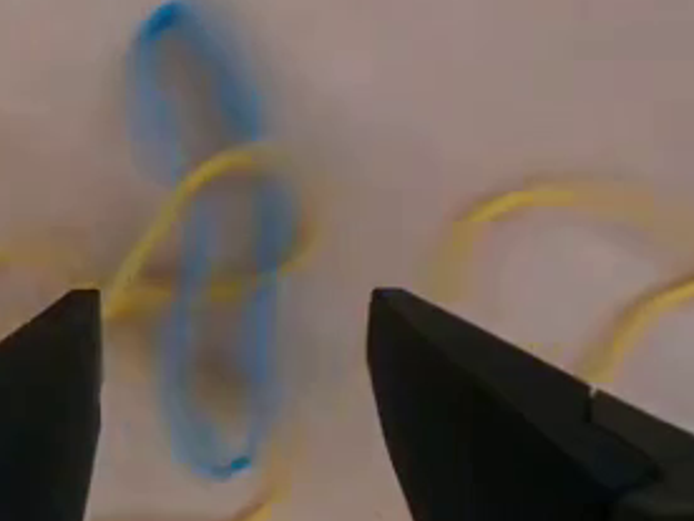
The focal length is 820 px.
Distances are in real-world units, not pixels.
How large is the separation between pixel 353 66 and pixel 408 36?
0.011 metres

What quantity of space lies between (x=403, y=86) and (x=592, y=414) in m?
0.083

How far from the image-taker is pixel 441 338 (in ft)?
0.307

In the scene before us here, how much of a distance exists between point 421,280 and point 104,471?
6.8 cm

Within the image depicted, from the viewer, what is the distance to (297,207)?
0.148 meters

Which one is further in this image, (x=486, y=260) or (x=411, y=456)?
(x=486, y=260)

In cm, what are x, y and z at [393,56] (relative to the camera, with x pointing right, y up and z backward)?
(0.8, 3.6, -14.7)

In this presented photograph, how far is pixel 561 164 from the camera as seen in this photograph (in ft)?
0.517

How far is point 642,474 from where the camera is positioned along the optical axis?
0.226ft

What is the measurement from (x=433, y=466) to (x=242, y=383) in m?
0.065

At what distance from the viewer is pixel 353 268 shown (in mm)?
153

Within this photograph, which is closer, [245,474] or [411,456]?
[411,456]

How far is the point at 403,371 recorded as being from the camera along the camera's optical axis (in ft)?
0.325

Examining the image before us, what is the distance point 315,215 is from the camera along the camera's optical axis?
0.149 m

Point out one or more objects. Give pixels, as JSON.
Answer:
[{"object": "blue rubber band", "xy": [202, 252]}]

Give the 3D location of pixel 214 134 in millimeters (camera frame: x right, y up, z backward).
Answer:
(-23, 22, -142)

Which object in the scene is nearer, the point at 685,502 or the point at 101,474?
the point at 685,502

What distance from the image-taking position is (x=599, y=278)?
0.536ft
